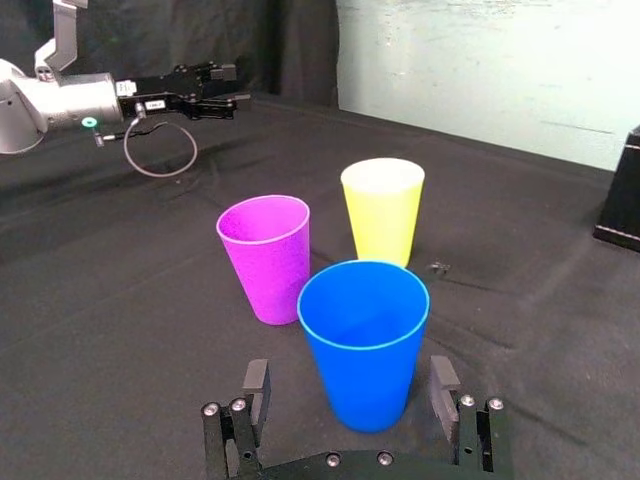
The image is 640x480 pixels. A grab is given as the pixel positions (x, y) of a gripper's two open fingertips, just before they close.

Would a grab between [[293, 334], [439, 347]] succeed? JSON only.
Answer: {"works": true}

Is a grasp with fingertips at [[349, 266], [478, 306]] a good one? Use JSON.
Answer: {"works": false, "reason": "misses"}

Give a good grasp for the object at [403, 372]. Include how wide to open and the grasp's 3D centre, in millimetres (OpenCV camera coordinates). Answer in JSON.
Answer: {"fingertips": [[284, 342], [447, 336]], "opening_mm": 85, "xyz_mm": [21, 49, 207]}

